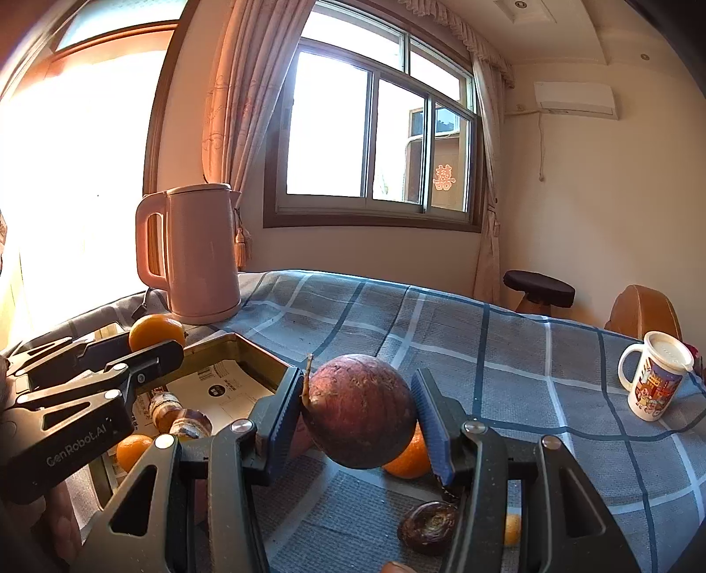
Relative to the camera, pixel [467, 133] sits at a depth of 1.81 m.
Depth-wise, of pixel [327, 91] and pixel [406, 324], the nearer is pixel [406, 324].
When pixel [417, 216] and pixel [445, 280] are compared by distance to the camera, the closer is pixel [417, 216].
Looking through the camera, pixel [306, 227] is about 1.24 m away.
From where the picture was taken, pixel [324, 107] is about 1.16 m away.
